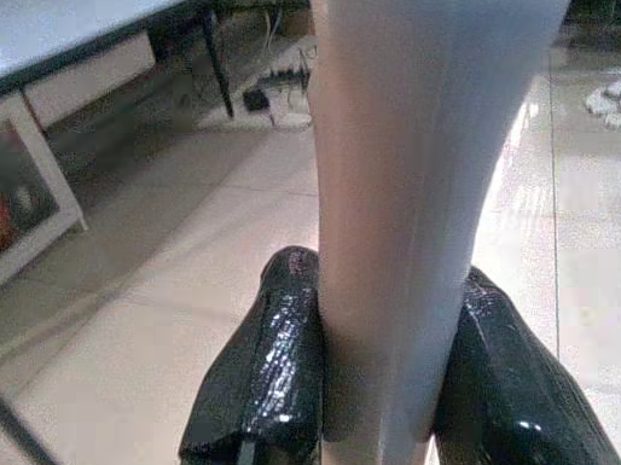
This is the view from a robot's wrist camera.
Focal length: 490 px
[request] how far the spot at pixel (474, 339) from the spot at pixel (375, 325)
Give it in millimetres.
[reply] approx 16 millimetres
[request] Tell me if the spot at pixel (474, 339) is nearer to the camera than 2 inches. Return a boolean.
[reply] False
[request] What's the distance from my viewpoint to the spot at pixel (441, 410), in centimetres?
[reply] Approximately 7.7 centimetres.
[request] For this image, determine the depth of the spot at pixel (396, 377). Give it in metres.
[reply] It's 0.068 metres away.
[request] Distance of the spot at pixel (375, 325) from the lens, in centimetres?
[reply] The depth is 6.3 centimetres.
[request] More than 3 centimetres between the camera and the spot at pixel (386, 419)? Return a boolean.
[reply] True
